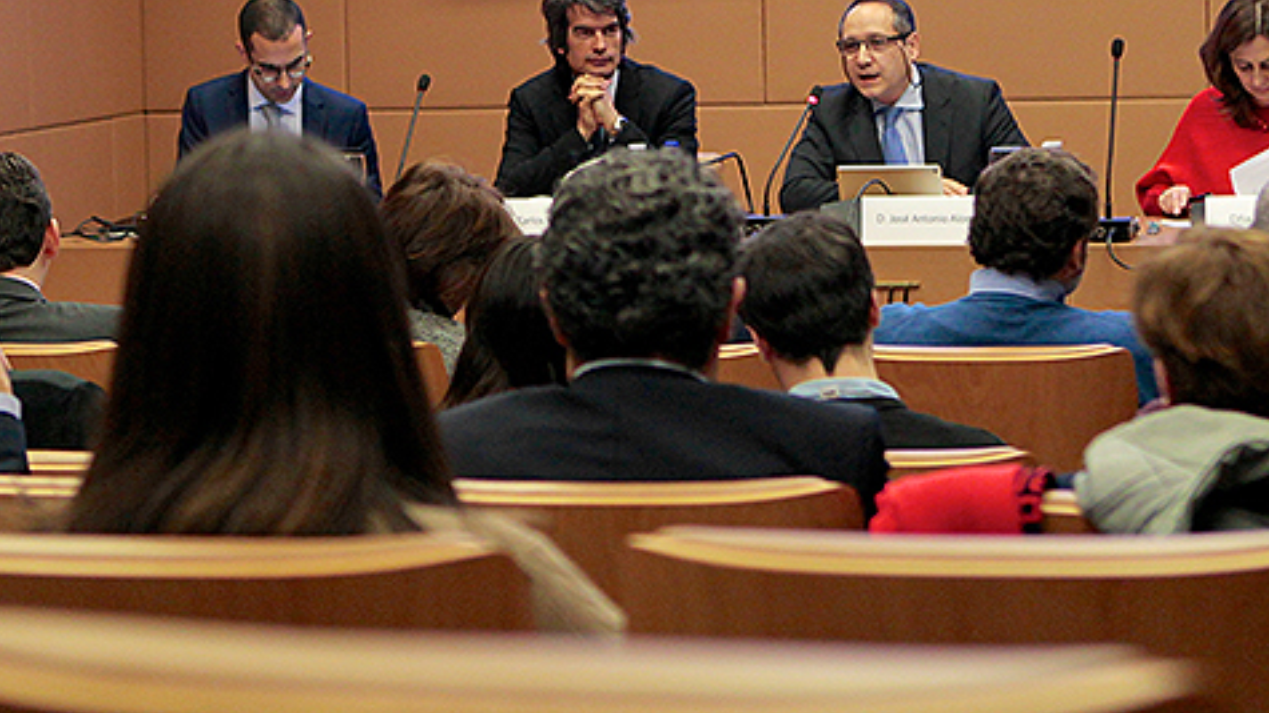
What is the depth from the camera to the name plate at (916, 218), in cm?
493.8
